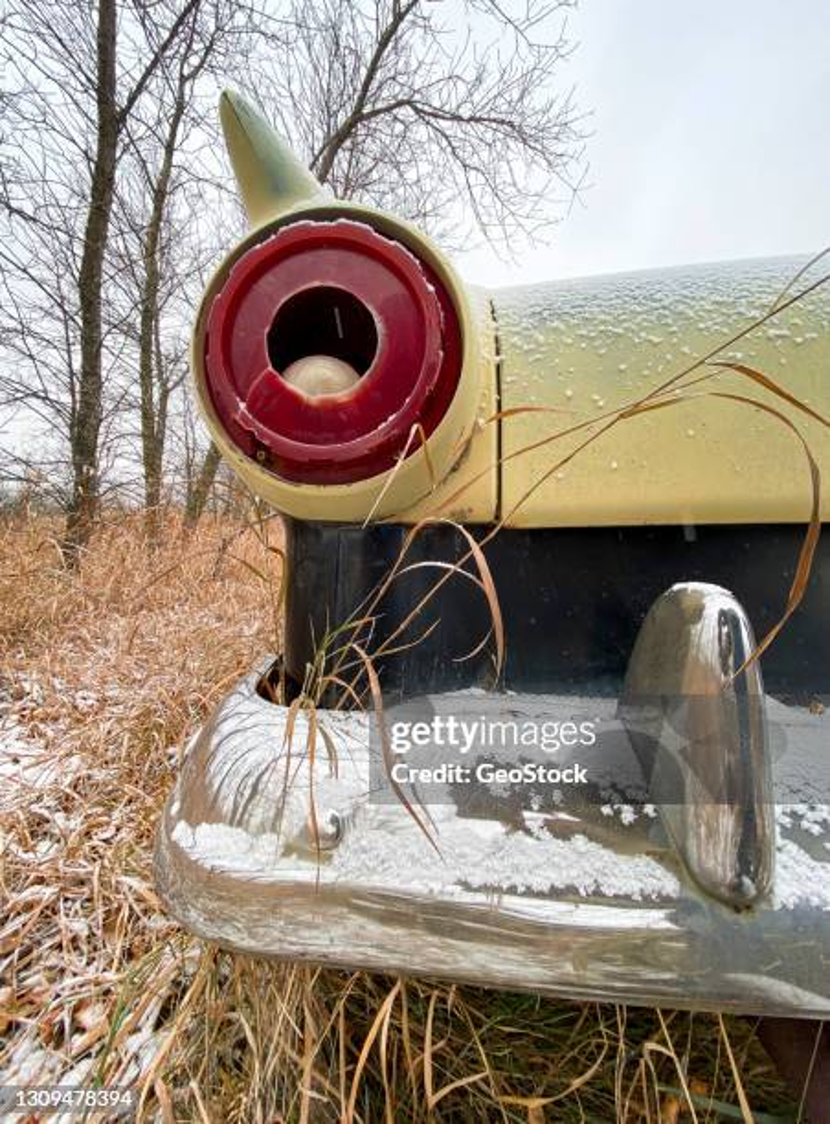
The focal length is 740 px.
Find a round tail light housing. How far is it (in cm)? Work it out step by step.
Location: (338, 325)
Opposite edges: (307, 482), (353, 221)
Apparent size = sqrt((353 - 307)^2 + (482 - 221)^2) = 265 px
Real size: about 16.5 cm
Distance = focal length * real size / apparent size = 740 * 16.5 / 265 = 46.1 cm
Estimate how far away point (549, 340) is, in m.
0.536
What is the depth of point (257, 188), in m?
0.507
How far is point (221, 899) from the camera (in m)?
0.396
